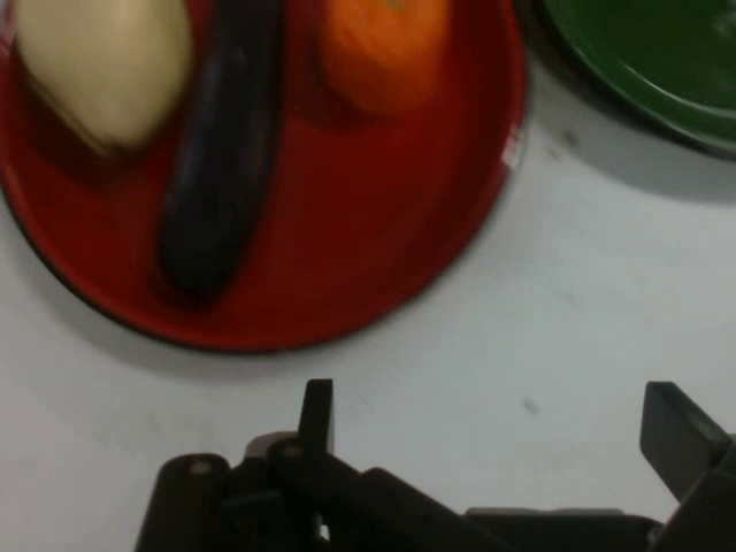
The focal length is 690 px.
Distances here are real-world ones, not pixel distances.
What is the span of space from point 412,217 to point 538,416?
106 millimetres

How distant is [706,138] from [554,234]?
2.86 inches

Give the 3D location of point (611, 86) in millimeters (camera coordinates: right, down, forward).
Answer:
(106, -82, 305)

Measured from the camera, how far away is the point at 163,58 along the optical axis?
30.2cm

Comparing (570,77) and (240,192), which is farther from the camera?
(570,77)

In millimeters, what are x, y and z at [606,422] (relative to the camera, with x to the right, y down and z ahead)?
(104, 65, 307)

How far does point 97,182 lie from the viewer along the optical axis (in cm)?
33.8

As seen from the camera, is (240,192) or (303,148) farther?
(303,148)

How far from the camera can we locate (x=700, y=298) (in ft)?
1.026

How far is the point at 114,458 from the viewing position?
12.54 inches

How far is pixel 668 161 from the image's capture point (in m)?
0.323

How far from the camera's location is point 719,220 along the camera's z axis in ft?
1.042

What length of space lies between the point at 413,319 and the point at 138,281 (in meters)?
0.128

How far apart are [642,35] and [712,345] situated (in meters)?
0.147

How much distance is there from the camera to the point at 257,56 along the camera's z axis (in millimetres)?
311

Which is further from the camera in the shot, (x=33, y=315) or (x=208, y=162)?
(x=33, y=315)

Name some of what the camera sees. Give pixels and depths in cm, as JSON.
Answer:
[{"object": "red plate", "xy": [380, 263], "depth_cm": 31.9}, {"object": "pale potato", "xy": [104, 63], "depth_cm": 28.9}, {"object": "dark purple eggplant", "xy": [217, 148], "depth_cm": 29.9}, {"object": "green plate", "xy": [667, 58], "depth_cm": 32.7}]

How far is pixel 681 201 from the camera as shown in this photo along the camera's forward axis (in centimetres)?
32.0
